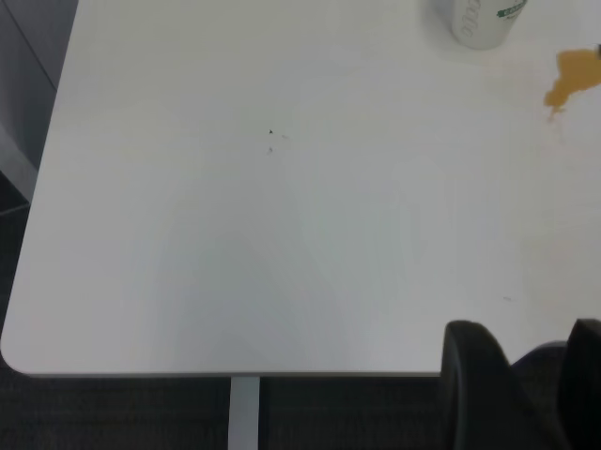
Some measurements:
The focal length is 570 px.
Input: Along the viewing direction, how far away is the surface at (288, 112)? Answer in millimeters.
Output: 580 millimeters from the camera.
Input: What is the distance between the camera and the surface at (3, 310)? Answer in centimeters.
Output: It's about 152.0 centimeters away.
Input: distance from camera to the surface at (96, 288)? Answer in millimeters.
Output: It's about 500 millimeters away.
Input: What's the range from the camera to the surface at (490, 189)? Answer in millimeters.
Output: Around 537 millimeters.
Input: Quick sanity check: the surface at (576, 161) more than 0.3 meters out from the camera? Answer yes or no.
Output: yes
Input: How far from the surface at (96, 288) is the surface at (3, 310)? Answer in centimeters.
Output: Just about 120.0 centimeters.
